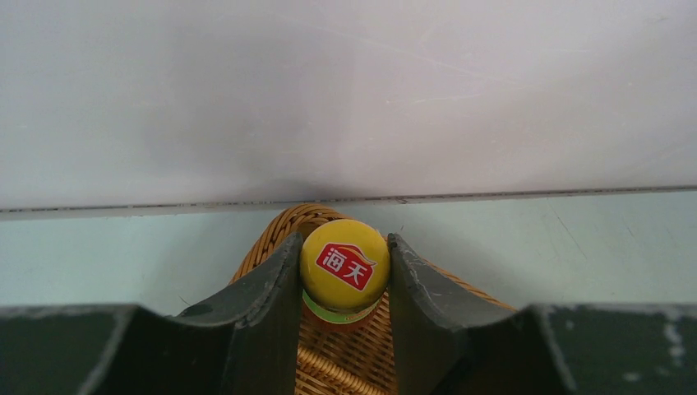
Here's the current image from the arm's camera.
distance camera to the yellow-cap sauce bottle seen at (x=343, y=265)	12.2 cm
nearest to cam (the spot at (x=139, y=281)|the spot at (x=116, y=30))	The spot at (x=116, y=30)
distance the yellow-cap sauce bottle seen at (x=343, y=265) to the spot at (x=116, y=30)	14.3 cm
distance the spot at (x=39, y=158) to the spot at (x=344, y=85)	21.1 cm
